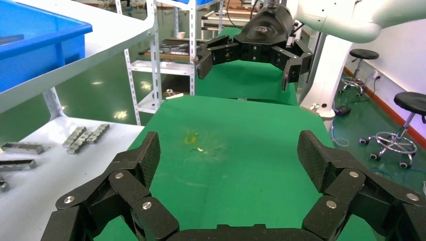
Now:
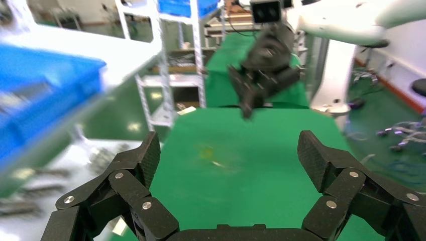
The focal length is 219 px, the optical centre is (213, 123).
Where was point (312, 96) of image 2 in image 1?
[301, 99]
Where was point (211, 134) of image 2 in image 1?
[198, 121]
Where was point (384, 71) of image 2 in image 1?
[371, 82]
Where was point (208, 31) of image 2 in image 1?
[205, 23]
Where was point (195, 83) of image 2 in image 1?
[187, 72]
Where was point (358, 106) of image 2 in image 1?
[343, 114]
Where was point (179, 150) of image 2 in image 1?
[164, 134]
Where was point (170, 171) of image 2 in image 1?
hidden
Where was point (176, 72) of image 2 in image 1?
[168, 60]
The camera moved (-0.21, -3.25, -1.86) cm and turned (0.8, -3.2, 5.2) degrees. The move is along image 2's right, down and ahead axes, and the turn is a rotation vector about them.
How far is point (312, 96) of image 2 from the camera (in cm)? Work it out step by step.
In image 1: (301, 99)
Lens distortion: small
With the camera's turn undone = (301, 99) rotated by (-0.8, 3.2, -5.2) degrees = (313, 93)
Shift in y = 93 - 96 = -3 px, too small to triangulate
Depth: about 199.7 cm
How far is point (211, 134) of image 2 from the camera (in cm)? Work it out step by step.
In image 1: (198, 121)
Lens distortion: small
With the camera's turn undone = (198, 121) rotated by (-0.8, 3.2, -5.2) degrees = (210, 125)
Shift in y = 125 - 134 = -9 px, too small to triangulate
Depth: about 76.9 cm
